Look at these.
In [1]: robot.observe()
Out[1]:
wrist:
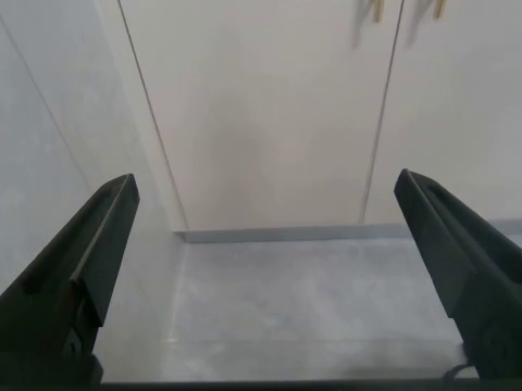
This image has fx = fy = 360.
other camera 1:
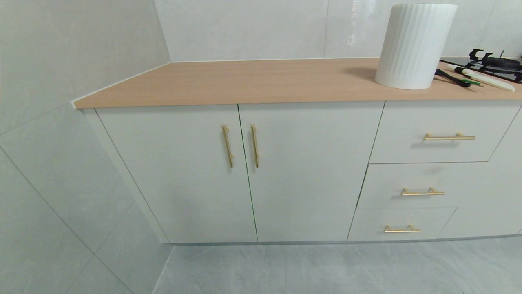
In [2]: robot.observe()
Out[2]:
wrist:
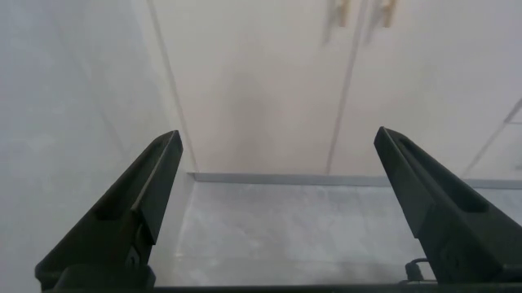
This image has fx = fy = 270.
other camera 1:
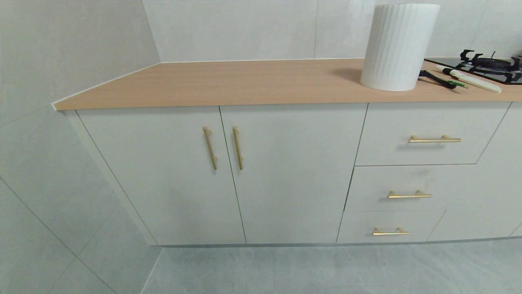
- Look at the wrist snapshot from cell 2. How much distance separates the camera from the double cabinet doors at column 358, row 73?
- It's about 21.4 inches away.
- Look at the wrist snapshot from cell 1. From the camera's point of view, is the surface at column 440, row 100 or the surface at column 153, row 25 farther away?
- The surface at column 440, row 100 is further away.
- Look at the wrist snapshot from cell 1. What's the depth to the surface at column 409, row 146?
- It's about 25.3 inches away.
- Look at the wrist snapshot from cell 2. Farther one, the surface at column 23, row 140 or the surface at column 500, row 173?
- The more distant is the surface at column 500, row 173.
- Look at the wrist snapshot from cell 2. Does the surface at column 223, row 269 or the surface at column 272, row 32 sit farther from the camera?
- The surface at column 223, row 269 is the farther one.
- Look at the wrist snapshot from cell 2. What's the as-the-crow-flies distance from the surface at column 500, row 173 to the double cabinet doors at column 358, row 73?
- The distance is about 22.2 inches.
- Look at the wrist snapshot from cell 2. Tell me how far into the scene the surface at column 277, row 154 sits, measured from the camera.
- Maybe 28.4 inches.
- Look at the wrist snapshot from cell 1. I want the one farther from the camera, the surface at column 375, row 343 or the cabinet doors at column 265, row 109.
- The surface at column 375, row 343 is the more distant one.
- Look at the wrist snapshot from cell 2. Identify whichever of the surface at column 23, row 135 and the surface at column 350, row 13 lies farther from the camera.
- The surface at column 350, row 13.
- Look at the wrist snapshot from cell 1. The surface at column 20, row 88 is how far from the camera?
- Close to 12.8 inches.
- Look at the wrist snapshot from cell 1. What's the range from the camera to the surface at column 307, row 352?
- The surface at column 307, row 352 sits about 27.8 inches away.
